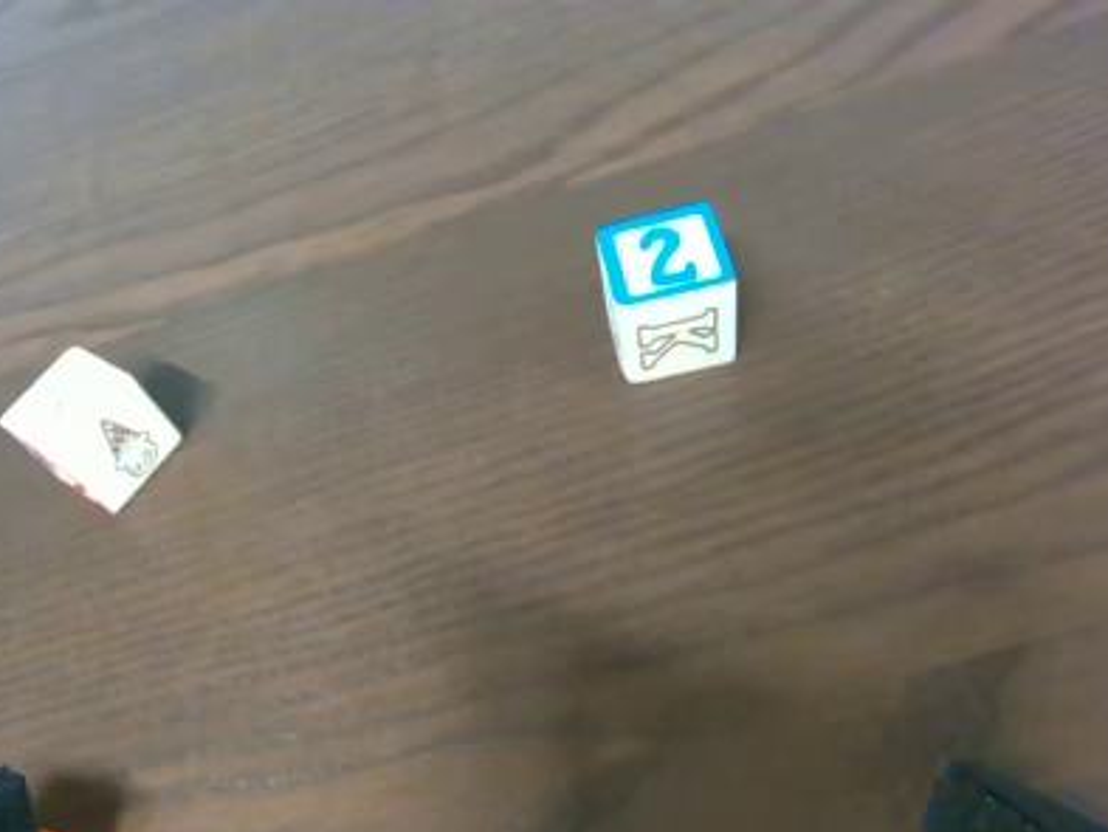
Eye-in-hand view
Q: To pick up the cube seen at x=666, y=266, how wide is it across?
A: 3.1 centimetres.
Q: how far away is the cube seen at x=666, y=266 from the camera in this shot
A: 22.2 centimetres.
